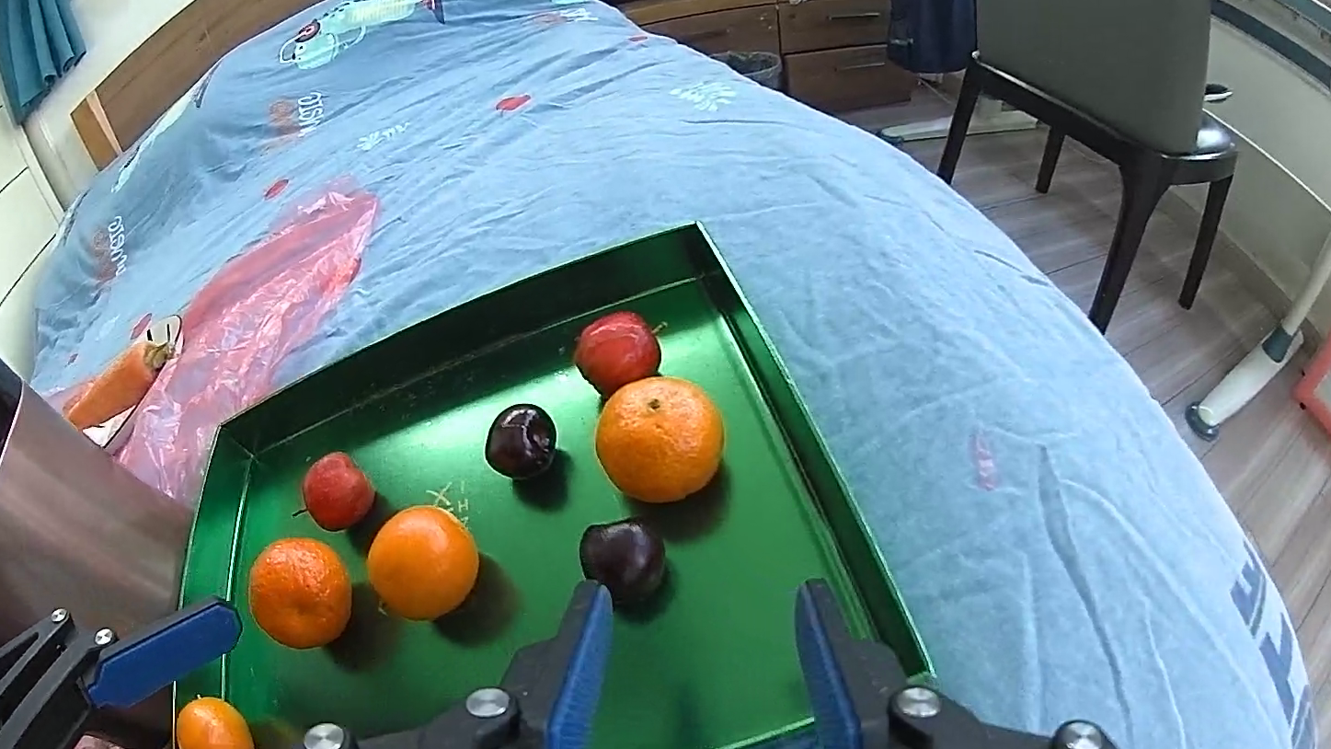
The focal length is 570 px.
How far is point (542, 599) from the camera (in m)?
0.191
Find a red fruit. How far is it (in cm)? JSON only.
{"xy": [618, 351], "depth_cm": 21.6}
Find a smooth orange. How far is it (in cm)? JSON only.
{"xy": [422, 563], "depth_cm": 17.0}
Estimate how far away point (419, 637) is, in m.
0.188
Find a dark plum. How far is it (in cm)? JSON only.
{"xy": [623, 558], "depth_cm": 17.2}
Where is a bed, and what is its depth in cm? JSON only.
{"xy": [903, 310], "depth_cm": 22.7}
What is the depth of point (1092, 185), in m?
1.144
